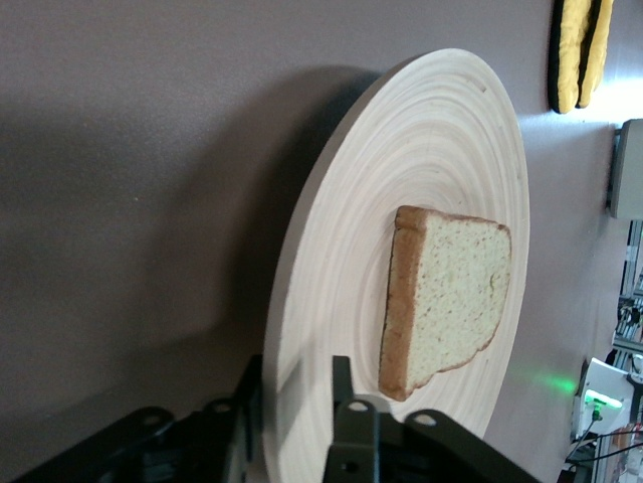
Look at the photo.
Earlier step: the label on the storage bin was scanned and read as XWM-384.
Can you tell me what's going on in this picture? A slice of bread rests on a round, pale plate with a swirling grain, and black gripper fingers are at the plate's edge. The plate sits on a greyish-brown surface, and the view is turned sideways. In the background there are a yellow and black item, a grey box-like object and some equipment with cables and a green light.
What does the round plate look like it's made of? Light-coloured wood.
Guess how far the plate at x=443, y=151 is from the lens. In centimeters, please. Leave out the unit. 24.7
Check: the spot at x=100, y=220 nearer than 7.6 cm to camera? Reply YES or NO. NO
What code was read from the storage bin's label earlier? The storage bin's label was read as XWM-384.
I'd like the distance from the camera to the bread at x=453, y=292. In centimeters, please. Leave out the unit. 26.1
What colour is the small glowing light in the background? Bright green.
